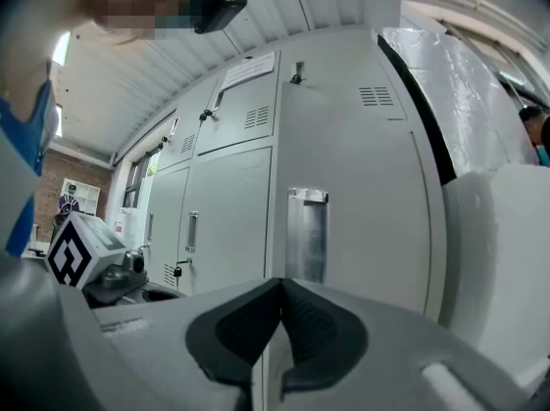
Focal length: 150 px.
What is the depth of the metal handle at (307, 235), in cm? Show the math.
Real size ≈ 3.7 cm
Edges: (287, 235), (326, 236)
Size in the image = √((326 - 287)² + (236 - 235)²) = 39 px
Depth = focal length × real size / size in the image = 150 × 3.7 / 39 = 14.2 cm
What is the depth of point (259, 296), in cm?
6.4
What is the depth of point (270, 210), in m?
0.291
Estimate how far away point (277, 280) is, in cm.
8.8
